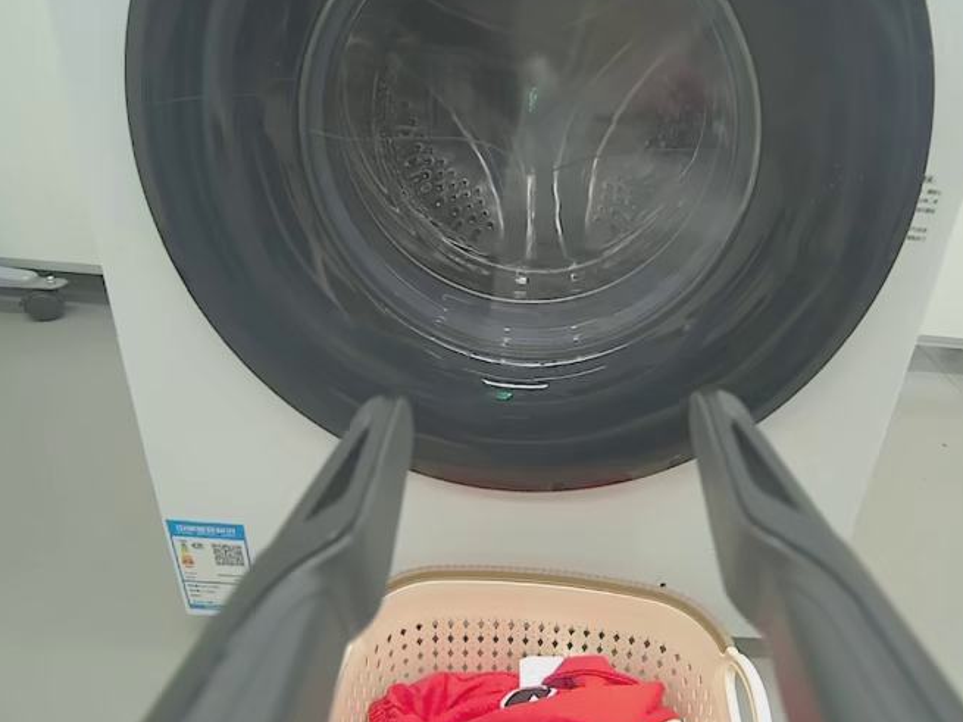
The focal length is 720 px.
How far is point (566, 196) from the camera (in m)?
0.466
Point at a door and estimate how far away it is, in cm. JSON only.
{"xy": [213, 112], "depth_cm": 39.4}
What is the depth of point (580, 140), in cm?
44.9
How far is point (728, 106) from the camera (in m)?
0.413
